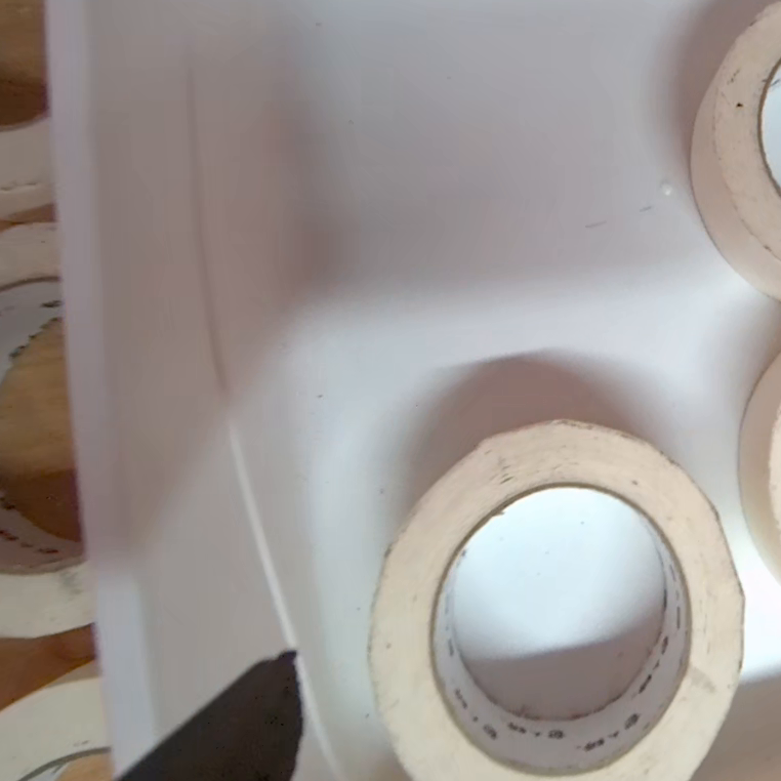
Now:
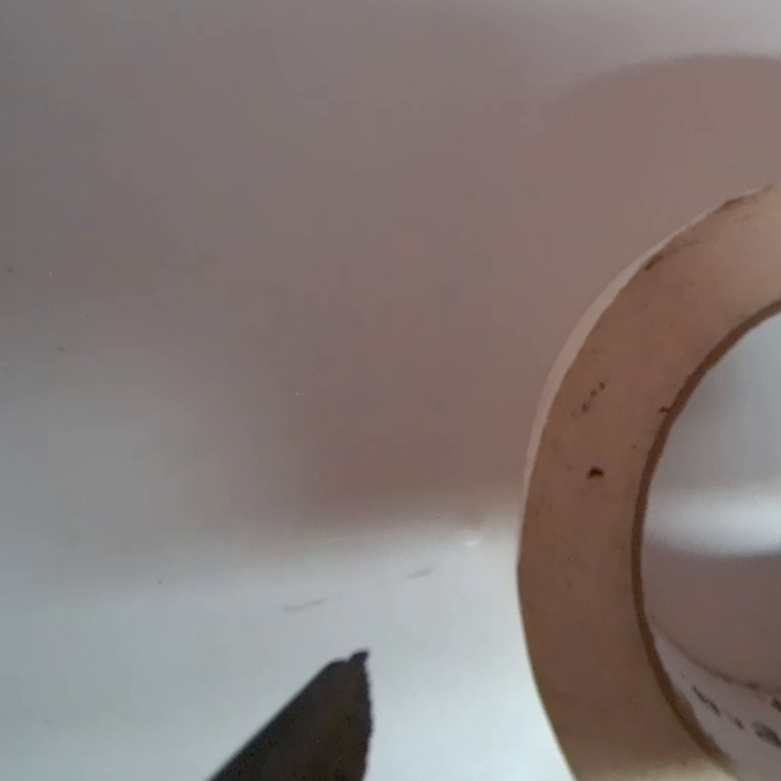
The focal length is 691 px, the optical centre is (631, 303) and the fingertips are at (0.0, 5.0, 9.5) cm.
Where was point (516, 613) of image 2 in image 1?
[695, 216]
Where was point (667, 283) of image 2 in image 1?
[760, 38]
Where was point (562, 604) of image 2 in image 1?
[729, 157]
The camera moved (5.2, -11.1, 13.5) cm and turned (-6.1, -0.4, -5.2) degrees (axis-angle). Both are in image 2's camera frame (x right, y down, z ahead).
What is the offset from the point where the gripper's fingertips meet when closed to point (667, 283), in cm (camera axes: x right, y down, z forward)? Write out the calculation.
Match in image 1: (760, 38)
Lens distortion: small, but non-square pixels can throw off triangulation
Depth ≈ 10.4 cm
Right of the camera = (x - centre x) * depth / focal length = (667 - 631) * 10.4 / 691 = 0.5 cm
Down from the camera = (y - centre y) * depth / focal length = (283 - 303) * 10.4 / 691 = -0.3 cm
From the fingertips = (right, down, depth) - fingertips = (0.5, -0.3, 10.4) - (0.0, 5.0, 9.5) = (0.5, -5.3, 0.9) cm
Would the fingertips close on that exact spot? no
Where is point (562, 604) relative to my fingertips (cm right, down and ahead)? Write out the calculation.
Match in image 1: (729, 157)
Lens distortion: small
With the camera's turn undone = (729, 157) rotated by (6.1, 0.4, 5.2) degrees = (753, 88)
Disparity in y = 88 - 604 = -516 px
Pixels from centre = 88 - 303 = -215 px
Depth = (focal length * move down - pixels from centre * move ahead) / disparity = (691 * (-11.1) - (-215) * 13.5) / (-516) = (-7670.1 - (-2902.5)) / (-516) = -4767.6 / (-516) = 9.2 cm
Right of the camera ≈ -0.9 cm
Down from the camera ≈ 3.8 cm
From the fingertips = (right, down, depth) - fingertips = (-0.9, 3.8, 9.2) - (0.0, 5.0, 9.5) = (-0.9, -1.2, -0.3) cm
Would the fingertips close on that exact spot? maybe
